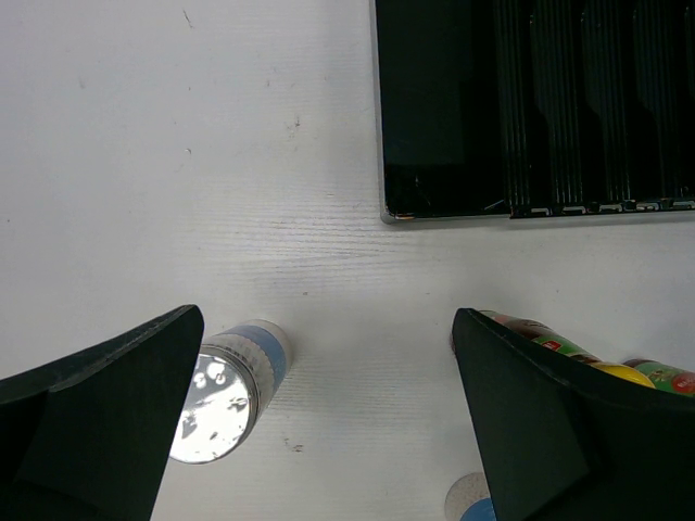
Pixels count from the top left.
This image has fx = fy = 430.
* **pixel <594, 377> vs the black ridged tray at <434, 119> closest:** pixel <594, 377>
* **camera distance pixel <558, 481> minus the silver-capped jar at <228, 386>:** -5.3 in
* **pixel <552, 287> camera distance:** 14.0 in
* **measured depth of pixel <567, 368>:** 3.5 in
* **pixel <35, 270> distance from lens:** 14.2 in
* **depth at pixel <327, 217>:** 14.2 in
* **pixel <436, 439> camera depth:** 13.9 in
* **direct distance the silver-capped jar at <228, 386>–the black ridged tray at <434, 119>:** 9.7 in
